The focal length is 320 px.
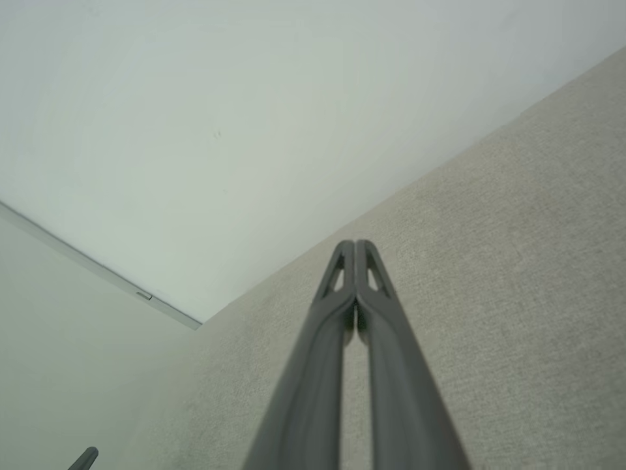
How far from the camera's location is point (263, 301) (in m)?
0.57

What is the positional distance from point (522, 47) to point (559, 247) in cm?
44.1

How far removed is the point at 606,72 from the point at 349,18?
1.235ft

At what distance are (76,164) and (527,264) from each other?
38.15 inches

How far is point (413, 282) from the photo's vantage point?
0.29 metres

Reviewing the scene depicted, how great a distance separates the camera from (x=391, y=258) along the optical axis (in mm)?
347

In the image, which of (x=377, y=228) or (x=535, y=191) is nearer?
(x=535, y=191)

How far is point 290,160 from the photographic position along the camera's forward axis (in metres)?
0.69

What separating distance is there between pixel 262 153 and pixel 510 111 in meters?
0.49

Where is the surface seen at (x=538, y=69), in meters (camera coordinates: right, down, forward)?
(0.376, -0.278, 0.479)

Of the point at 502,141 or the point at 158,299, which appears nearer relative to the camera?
the point at 502,141

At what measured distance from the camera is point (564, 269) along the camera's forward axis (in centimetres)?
19.3

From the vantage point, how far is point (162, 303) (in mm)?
1160

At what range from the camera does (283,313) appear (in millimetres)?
468

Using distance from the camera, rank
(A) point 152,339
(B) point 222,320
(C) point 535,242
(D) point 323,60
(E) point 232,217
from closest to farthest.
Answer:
(C) point 535,242 → (D) point 323,60 → (B) point 222,320 → (E) point 232,217 → (A) point 152,339

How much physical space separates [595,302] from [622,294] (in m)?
0.01

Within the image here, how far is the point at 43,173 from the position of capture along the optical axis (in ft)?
2.74

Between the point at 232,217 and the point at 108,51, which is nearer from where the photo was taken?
the point at 108,51

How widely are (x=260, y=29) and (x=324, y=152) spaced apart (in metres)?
0.24

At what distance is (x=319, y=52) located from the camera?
0.55 metres

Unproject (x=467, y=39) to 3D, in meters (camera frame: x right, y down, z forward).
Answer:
(0.250, -0.320, 0.482)

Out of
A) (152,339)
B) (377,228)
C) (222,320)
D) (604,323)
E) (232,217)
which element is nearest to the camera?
(604,323)

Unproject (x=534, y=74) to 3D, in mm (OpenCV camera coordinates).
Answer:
(372, -273, 484)
